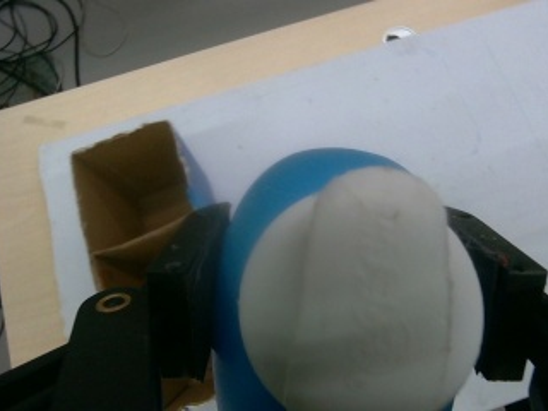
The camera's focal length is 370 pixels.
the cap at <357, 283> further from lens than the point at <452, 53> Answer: Nope
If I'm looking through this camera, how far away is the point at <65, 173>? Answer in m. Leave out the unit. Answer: 0.532
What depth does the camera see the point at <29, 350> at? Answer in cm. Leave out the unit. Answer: 49.2
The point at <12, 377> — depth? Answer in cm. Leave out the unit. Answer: 6.4
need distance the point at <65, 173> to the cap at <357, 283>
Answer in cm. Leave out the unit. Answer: 56.6
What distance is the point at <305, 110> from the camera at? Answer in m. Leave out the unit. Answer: 0.528
